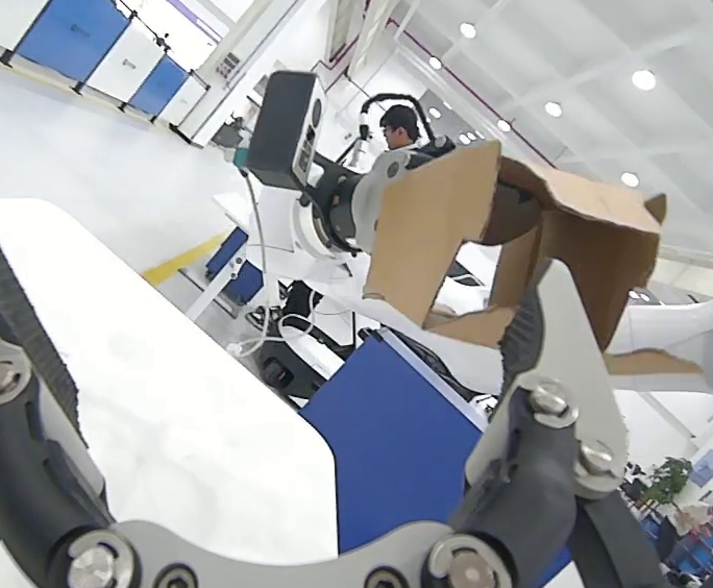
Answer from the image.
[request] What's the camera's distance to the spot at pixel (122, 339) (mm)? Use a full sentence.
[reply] The camera is separated from the spot at pixel (122, 339) by 569 mm.
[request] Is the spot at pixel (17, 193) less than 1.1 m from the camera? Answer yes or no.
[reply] No.
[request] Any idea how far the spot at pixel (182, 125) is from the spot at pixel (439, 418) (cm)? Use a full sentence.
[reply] The actual distance between the spot at pixel (182, 125) and the spot at pixel (439, 418) is close to 637.7 cm.
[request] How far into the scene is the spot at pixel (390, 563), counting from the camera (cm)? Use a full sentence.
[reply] From where the picture was taken, the spot at pixel (390, 563) is about 6.8 cm away.
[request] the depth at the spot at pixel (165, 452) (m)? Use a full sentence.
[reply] In this image, the depth of the spot at pixel (165, 452) is roughly 0.476 m.
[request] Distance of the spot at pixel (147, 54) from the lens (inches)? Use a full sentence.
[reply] The distance between the lens and the spot at pixel (147, 54) is 207.6 in.
